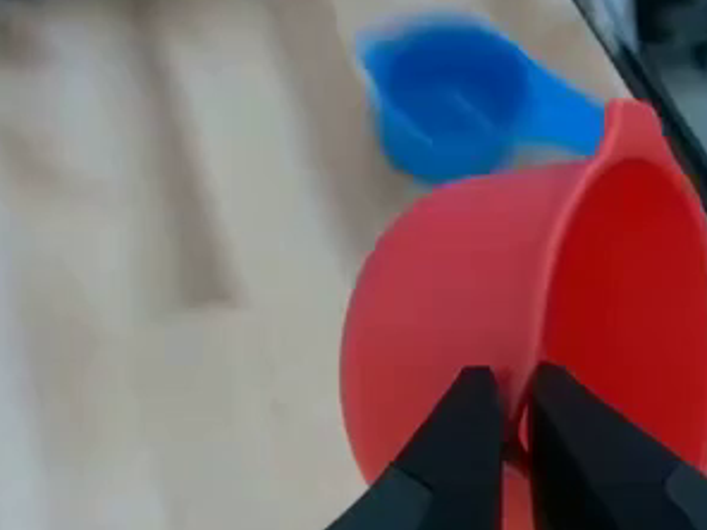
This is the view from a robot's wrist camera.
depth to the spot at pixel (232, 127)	41.8 centimetres
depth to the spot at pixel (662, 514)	6.2 centimetres
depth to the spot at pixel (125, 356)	33.9 centimetres
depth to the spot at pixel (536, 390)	9.5 centimetres
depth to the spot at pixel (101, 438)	31.8 centimetres
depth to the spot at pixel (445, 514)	6.4 centimetres
